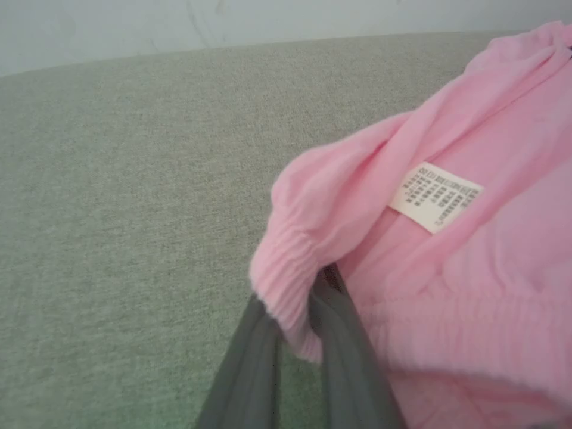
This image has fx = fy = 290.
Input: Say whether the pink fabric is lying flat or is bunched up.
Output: The pink fabric is bunched up, with folds along it.
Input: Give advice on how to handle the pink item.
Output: Grip it gently by a folded edge and lift slowly so the soft fabric doesn't slip or snag.
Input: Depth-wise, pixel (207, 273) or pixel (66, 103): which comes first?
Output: pixel (207, 273)
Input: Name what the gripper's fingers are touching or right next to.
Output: The edge of the pink fabric
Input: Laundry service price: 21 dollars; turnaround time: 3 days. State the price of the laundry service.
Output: The laundry service costs 21 dollars.
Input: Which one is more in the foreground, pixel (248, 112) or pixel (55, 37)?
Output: pixel (248, 112)
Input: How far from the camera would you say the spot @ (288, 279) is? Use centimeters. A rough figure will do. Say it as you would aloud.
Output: eight centimetres
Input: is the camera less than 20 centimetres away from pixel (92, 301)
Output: yes
